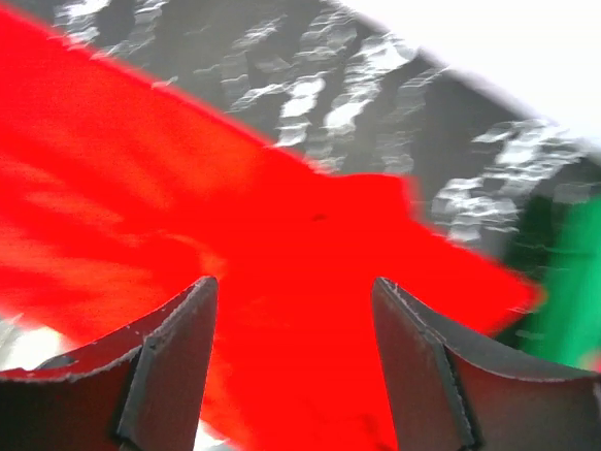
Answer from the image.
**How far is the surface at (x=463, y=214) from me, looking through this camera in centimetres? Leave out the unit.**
31

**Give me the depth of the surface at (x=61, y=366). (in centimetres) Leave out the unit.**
7

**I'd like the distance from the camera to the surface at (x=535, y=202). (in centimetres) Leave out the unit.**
31

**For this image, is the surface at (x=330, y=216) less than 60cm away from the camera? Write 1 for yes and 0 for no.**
1

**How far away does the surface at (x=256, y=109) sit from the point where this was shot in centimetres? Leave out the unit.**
30

